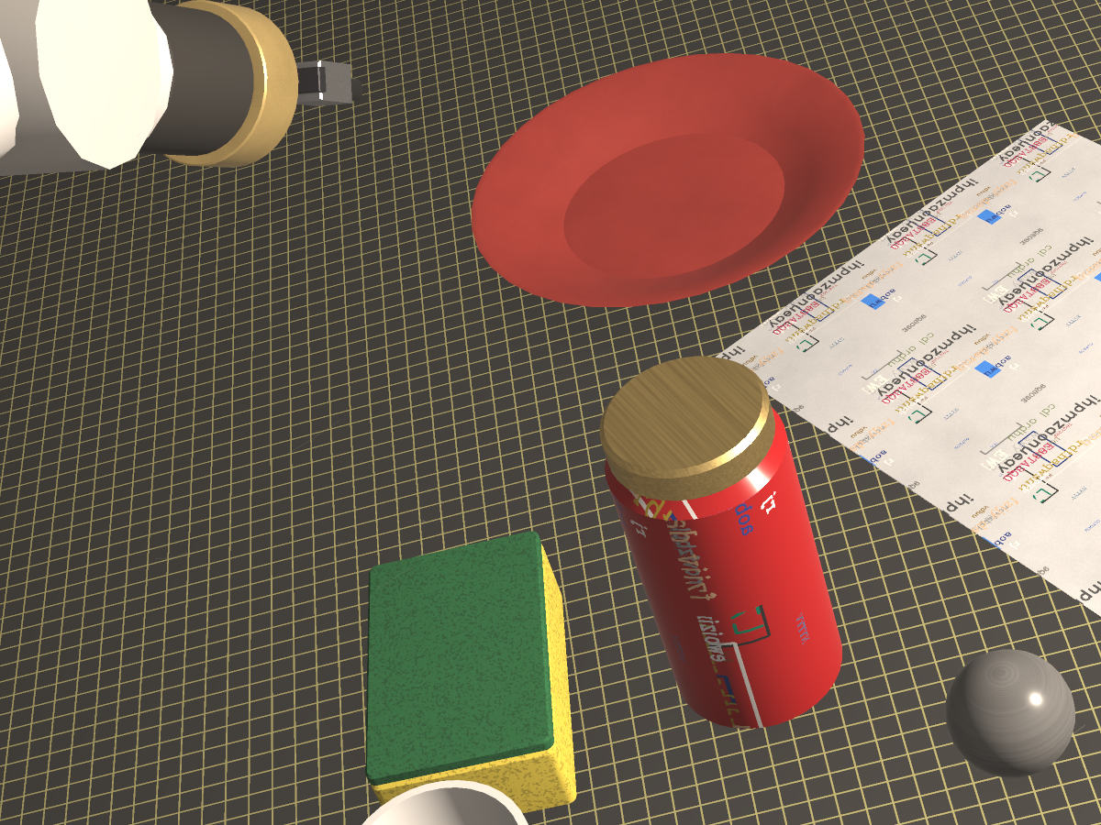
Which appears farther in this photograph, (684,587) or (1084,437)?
(1084,437)

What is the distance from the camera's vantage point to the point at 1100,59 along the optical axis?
1.068m

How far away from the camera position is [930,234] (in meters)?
1.005

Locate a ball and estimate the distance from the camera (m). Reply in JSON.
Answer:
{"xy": [1009, 713], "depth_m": 0.749}

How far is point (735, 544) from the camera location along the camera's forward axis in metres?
0.751

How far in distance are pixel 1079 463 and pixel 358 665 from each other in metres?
0.305

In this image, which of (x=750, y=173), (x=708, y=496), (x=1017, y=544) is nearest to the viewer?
(x=708, y=496)

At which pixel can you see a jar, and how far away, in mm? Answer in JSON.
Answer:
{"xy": [721, 540], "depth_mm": 748}

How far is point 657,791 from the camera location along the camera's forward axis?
2.673 feet

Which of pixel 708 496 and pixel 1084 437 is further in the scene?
pixel 1084 437

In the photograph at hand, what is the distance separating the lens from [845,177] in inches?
40.07

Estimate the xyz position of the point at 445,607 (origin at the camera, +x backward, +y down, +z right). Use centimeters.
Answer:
(-85.6, 7.7, -4.1)

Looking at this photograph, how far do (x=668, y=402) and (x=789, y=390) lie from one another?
0.208m

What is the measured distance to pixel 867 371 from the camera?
3.115 ft

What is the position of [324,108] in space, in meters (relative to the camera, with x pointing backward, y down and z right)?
(-1.220, -0.170, -0.127)

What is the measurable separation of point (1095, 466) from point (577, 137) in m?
0.353

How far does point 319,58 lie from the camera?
4.135 feet

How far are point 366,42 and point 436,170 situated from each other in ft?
0.490

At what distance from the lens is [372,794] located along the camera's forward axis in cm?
85.0
